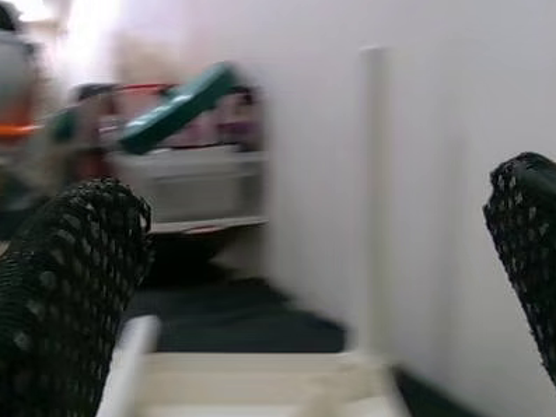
Depth to the surface at (x=70, y=227), please.
A: 8 cm
B: 15 cm
A: 8 cm
Could you estimate how far the surface at (x=537, y=207) is from the camera?
A: 16 cm
B: 8 cm
B: 8 cm
Work out how far the surface at (x=97, y=375) is from the camera's viewpoint.
A: 8 cm
B: 5 cm
A: 8 cm
camera to the surface at (x=20, y=395) distance pls
A: 14 cm
B: 9 cm
C: 4 cm
D: 6 cm
D: 6 cm
For this image, determine the depth of the surface at (x=102, y=248).
A: 14 cm
B: 8 cm
C: 3 cm
D: 5 cm
B: 8 cm
Give an estimate of the distance between the surface at (x=102, y=248) and the surface at (x=58, y=403).
A: 4 cm
B: 1 cm
C: 2 cm
C: 2 cm
Kindly provide the distance between the surface at (x=20, y=395) and the surface at (x=535, y=206).
A: 4 cm
B: 13 cm
C: 7 cm
D: 2 cm
C: 7 cm
How far into the scene is the surface at (x=535, y=206), counting from the camera?
A: 2 cm
B: 18 cm
C: 4 cm
D: 8 cm
D: 8 cm
